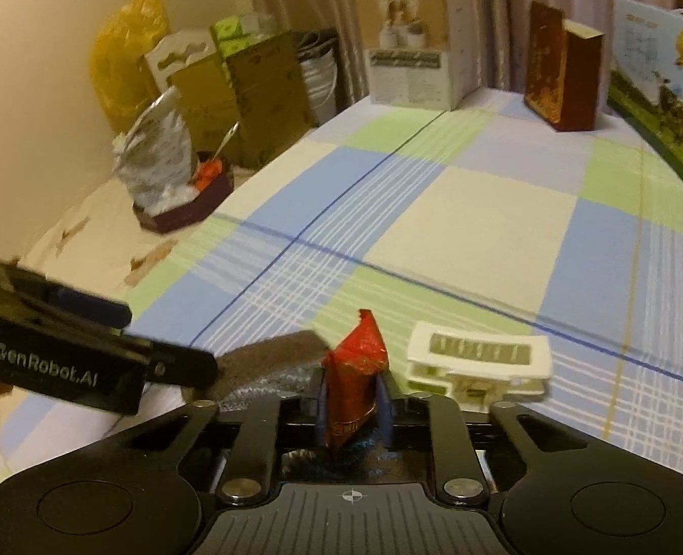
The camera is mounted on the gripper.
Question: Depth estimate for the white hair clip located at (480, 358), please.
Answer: 19.9 centimetres

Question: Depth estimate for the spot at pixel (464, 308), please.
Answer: 25.6 centimetres

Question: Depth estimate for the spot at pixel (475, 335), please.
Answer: 20.8 centimetres

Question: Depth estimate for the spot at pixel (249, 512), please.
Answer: 5.0 centimetres

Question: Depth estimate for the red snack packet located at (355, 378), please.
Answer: 13.5 centimetres

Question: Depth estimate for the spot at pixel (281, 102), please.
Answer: 117.0 centimetres

